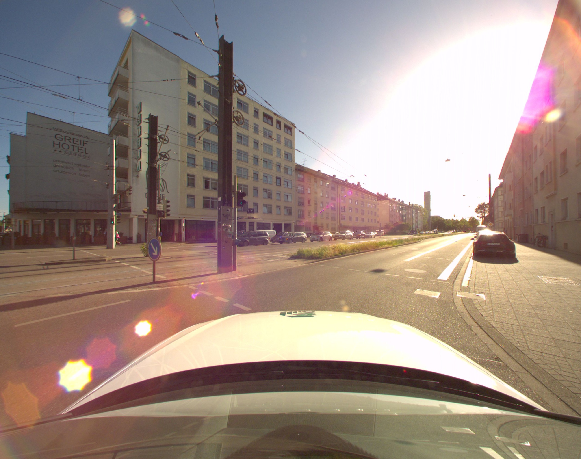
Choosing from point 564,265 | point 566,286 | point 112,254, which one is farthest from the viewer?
point 112,254

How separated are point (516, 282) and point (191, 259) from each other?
492 inches

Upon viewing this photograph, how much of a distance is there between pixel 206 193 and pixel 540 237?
37.0 m

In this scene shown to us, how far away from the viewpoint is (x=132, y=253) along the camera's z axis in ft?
48.7

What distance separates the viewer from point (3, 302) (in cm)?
433

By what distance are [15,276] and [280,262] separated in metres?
8.74

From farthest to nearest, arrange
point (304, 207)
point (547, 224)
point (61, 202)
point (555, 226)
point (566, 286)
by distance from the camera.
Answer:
point (304, 207)
point (61, 202)
point (547, 224)
point (555, 226)
point (566, 286)

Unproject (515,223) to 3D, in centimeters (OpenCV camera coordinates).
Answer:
(3496, -81, 3444)

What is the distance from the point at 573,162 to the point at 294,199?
37.9 meters

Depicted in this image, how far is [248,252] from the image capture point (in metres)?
14.6

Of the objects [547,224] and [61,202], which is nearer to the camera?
[547,224]

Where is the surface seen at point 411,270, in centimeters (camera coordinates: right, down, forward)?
(436, 157, 812)

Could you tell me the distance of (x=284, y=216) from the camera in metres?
44.2

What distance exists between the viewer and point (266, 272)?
748cm

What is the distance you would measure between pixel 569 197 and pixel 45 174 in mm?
50976

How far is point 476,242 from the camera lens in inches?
504

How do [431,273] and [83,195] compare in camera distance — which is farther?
[83,195]

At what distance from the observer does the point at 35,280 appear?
6.37 metres

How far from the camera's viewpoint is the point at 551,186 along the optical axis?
16.3 meters

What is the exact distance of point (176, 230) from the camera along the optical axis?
30728 mm

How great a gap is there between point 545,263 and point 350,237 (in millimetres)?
29018

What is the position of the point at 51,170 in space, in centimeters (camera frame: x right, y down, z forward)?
(-3141, -735, 2811)
